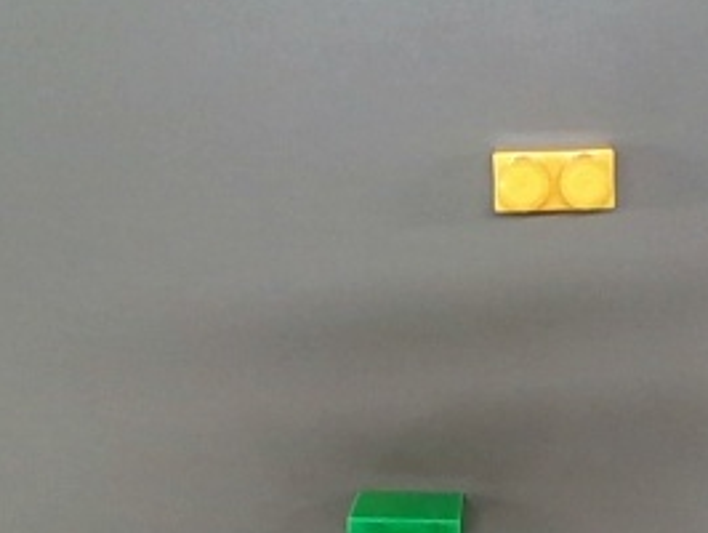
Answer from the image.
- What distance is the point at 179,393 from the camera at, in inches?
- 24.2 inches from the camera.
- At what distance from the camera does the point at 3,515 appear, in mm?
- Depth: 646 millimetres.
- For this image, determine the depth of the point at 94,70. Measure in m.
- The depth is 0.582 metres.
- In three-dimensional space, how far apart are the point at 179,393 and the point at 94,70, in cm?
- They're about 18.8 centimetres apart.
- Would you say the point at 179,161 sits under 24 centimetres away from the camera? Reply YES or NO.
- NO.
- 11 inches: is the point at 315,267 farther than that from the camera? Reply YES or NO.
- YES.
